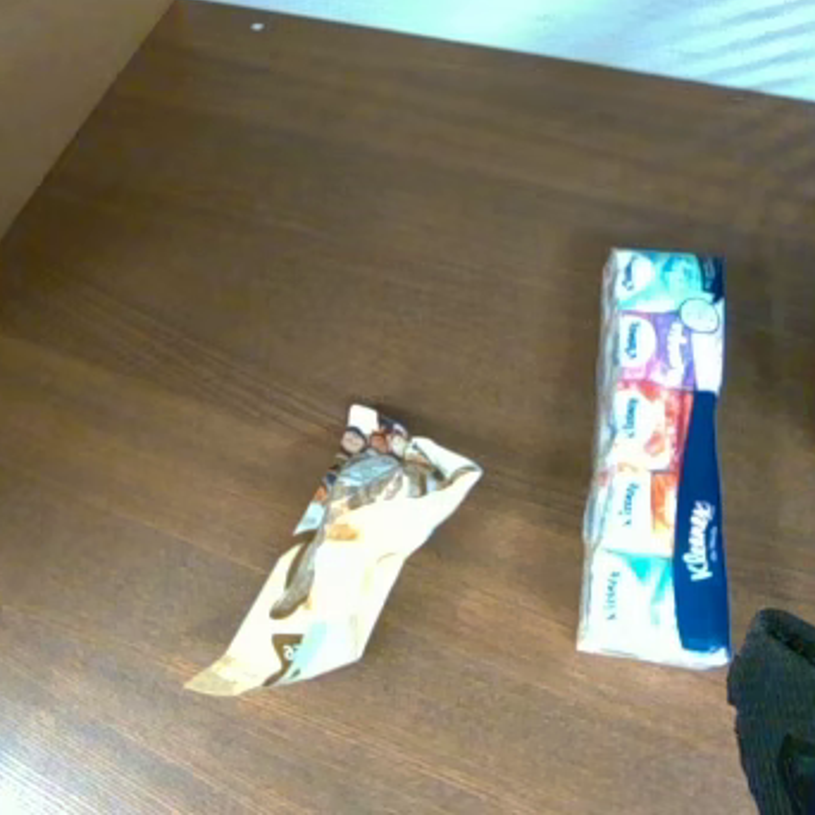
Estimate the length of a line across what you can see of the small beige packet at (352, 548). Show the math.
Real size ≈ 17.5 cm
Opposite edges: (270, 686), (417, 440)
Size in pixels = √((417 - 270)² + (686 - 440)²) = 287 px
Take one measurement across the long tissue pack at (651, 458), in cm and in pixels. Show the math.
Real size ≈ 6.7 cm
Opposite edges: (598, 455), (717, 462)
Size in pixels = √((717 - 598)² + (462 - 455)²) = 119 px
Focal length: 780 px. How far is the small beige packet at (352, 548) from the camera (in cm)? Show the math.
Depth = focal length · real size / size in pixels = 780 · 17.5 / 287 = 47.6 cm
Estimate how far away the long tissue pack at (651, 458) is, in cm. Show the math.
Depth = focal length · real size / size in pixels = 780 · 6.7 / 119 = 43.9 cm
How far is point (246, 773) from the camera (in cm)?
47.1
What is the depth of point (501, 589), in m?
0.498
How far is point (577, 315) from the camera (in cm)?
57.8
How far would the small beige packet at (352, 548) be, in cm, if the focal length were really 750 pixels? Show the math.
Depth = focal length · real size / size in pixels = 750 · 17.5 / 287 = 45.7 cm
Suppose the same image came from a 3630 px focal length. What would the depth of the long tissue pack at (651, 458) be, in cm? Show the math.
Depth = focal length · real size / size in pixels = 3630 · 6.7 / 119 = 204.4 cm
